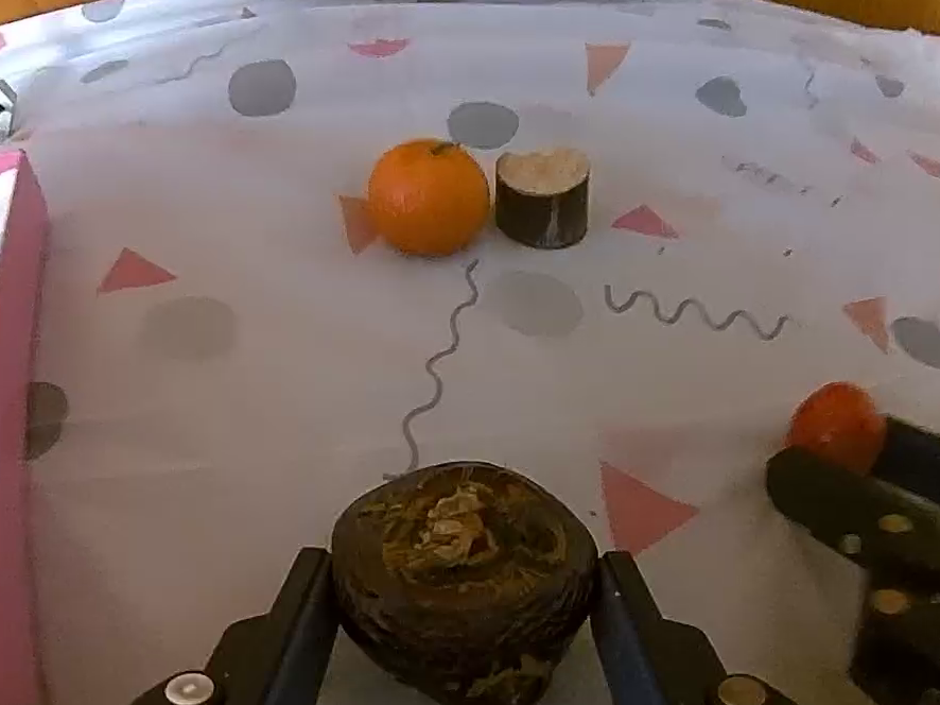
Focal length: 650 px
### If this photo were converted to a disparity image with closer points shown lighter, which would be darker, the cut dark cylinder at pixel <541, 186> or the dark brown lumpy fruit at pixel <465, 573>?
The cut dark cylinder

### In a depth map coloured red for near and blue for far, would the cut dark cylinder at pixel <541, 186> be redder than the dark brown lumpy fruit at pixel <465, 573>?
No

